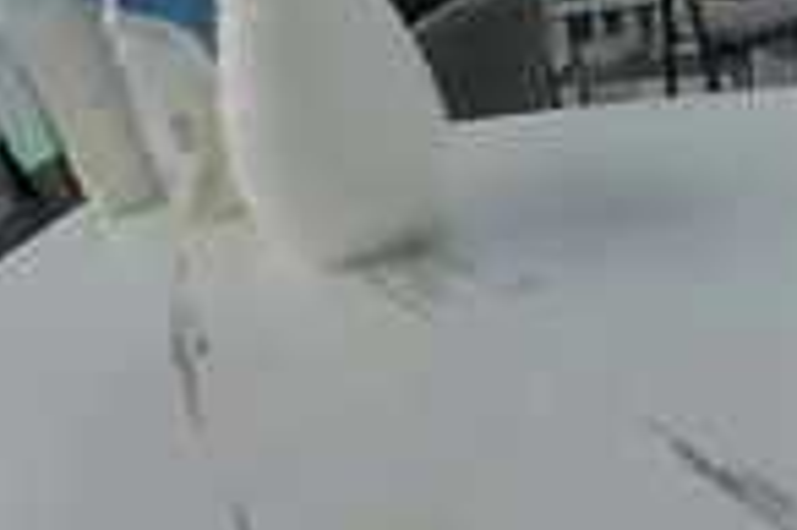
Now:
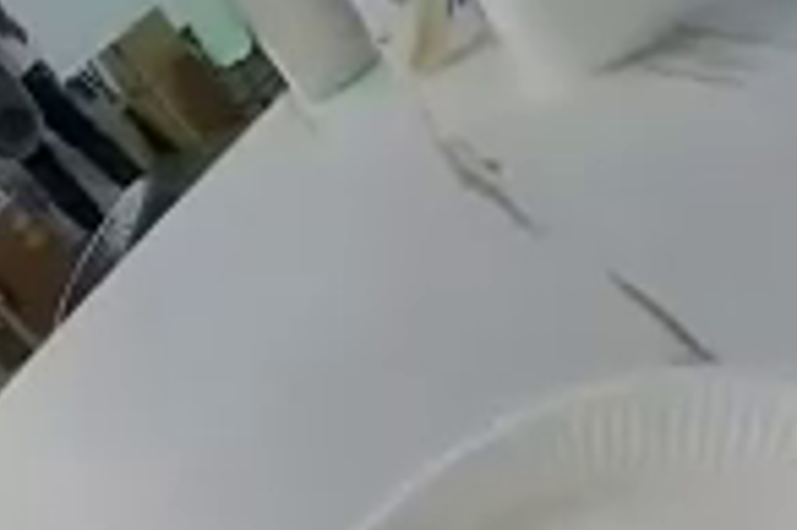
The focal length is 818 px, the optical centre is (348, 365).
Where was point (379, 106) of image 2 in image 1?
[151, 243]
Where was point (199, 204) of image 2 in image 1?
out of view
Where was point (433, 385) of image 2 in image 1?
out of view
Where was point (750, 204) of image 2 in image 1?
[377, 453]
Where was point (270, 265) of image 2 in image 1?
out of view
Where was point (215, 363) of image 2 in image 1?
out of view
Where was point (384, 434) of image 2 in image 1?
out of view
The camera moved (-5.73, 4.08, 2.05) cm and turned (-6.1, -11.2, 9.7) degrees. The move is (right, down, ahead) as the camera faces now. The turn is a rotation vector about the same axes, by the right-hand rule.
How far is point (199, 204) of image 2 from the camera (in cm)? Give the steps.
Match in image 1: out of view, so can't triangulate
Depth ≈ 51.9 cm
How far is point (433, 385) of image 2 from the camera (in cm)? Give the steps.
Match in image 1: out of view, so can't triangulate
Depth ≈ 23.8 cm
